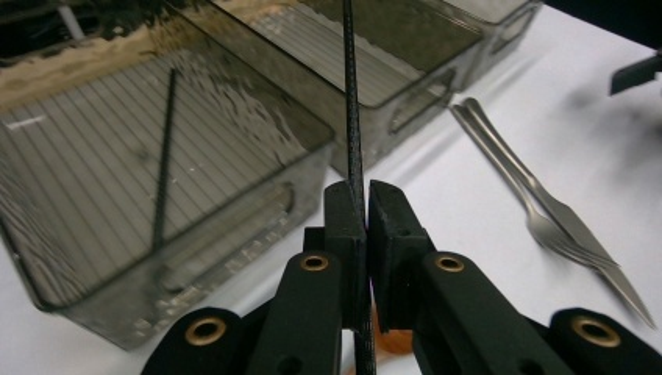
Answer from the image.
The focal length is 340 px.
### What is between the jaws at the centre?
A thin black stick

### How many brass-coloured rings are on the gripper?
There are four brass-coloured rings on the gripper.

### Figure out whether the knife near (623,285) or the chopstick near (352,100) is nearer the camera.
the chopstick

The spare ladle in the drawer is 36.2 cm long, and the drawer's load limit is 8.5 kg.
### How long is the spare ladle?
The spare ladle is 36.2 cm long.

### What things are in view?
Clear bins, thin black sticks, a fork, a knife, a gripper

